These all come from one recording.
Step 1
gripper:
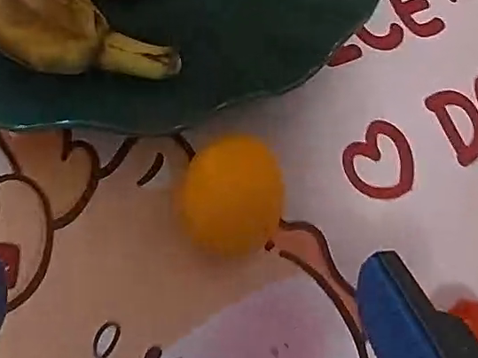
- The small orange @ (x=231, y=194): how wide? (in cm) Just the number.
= 3.2
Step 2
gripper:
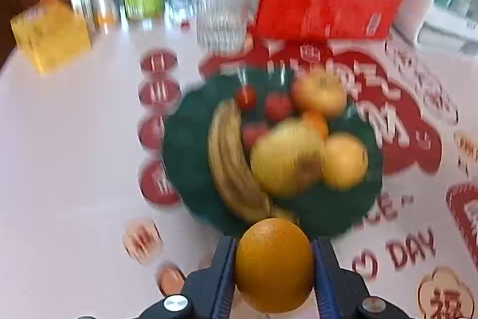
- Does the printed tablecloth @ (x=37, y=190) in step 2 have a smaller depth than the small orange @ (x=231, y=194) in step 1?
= No
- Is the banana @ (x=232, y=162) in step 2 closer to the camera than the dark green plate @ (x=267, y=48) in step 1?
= No
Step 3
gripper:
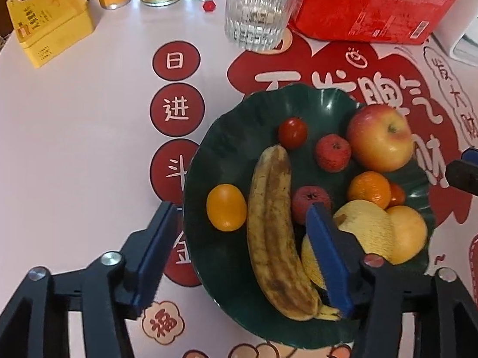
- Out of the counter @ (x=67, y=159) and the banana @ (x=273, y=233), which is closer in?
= banana
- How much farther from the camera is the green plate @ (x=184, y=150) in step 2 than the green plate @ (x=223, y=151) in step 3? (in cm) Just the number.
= 8.2
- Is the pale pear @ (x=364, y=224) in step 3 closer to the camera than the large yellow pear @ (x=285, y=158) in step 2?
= Yes
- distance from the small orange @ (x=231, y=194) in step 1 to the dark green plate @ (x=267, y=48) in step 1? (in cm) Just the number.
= 5.9
